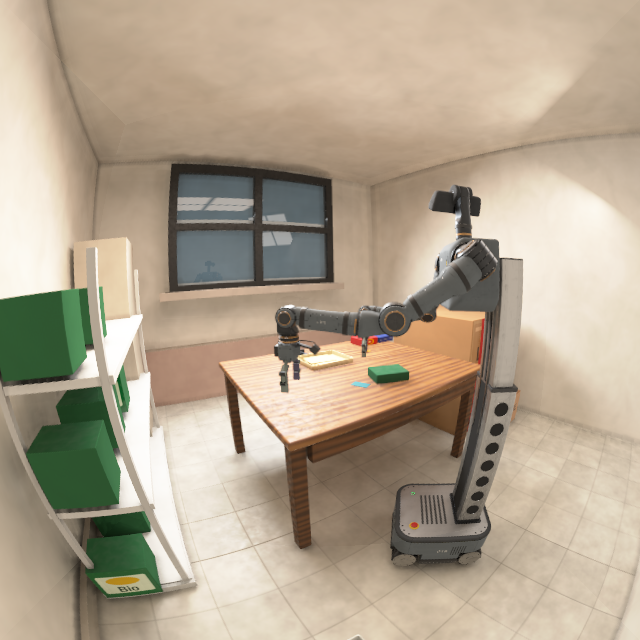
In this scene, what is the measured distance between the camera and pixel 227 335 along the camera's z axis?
3219 millimetres

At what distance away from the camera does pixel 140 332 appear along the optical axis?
2.058 metres

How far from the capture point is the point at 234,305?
322.1 centimetres

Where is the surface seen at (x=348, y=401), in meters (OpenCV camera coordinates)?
(0.135, 0.387, 1.328)

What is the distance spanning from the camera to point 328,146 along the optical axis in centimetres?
263.1

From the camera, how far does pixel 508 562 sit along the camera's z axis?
0.841m

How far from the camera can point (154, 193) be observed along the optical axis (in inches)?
100.28

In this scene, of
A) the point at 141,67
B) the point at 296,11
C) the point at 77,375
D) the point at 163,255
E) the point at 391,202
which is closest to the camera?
the point at 77,375

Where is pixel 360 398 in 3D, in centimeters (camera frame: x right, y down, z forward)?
(19.7, 38.1, 135.6)

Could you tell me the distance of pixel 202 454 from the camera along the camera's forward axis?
1965 mm

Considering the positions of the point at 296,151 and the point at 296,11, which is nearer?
the point at 296,11

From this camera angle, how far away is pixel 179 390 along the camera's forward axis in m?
2.838

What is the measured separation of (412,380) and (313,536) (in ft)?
3.396

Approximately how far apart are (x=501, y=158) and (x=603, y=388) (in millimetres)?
2457

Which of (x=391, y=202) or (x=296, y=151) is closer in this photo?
(x=296, y=151)

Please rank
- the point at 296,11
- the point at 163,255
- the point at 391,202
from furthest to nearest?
the point at 391,202, the point at 163,255, the point at 296,11

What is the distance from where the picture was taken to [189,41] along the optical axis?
92.5 cm

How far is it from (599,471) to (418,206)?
3.445 metres

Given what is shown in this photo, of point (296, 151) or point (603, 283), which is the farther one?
point (296, 151)

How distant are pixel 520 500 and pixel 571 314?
66.91 inches

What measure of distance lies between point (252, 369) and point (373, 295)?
9.370 ft

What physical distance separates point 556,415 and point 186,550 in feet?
10.418

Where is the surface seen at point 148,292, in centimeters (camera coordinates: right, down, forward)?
(-182.1, -29.2, 268.3)
